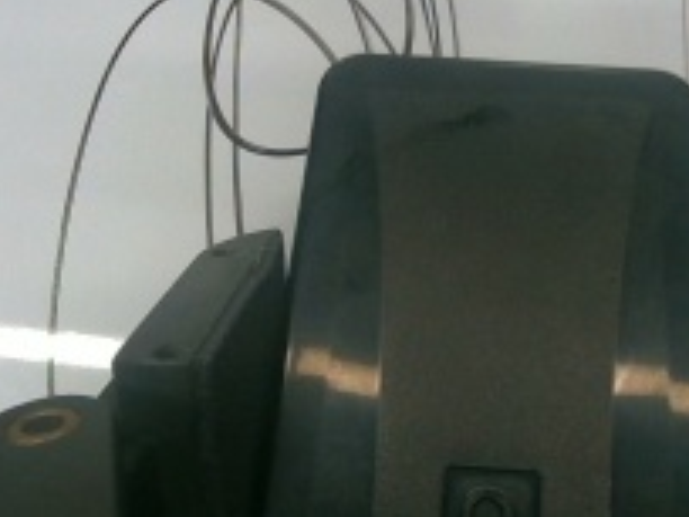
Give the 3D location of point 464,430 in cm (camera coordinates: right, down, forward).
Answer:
(1.2, 1.8, 7.4)

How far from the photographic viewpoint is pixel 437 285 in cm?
8.1

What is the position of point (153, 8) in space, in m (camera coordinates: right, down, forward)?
(-0.036, -0.048, 0.149)

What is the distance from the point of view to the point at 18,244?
131 mm

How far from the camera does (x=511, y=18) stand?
13.9 cm

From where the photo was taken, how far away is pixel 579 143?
0.284 ft

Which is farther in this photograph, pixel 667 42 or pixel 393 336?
pixel 667 42

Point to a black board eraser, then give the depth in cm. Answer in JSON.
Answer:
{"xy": [498, 275], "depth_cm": 8.1}

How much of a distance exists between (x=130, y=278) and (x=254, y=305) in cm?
5.2

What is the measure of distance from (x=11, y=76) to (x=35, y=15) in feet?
0.05

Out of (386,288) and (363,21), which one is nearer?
(386,288)

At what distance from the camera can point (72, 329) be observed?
12.4cm

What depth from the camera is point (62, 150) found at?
0.14m

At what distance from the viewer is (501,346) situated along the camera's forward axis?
0.08 metres

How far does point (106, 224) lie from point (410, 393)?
0.07m

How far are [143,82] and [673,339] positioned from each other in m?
0.11

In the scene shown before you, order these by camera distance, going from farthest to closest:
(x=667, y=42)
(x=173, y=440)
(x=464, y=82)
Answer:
(x=667, y=42) > (x=464, y=82) > (x=173, y=440)

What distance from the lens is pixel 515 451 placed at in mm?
72
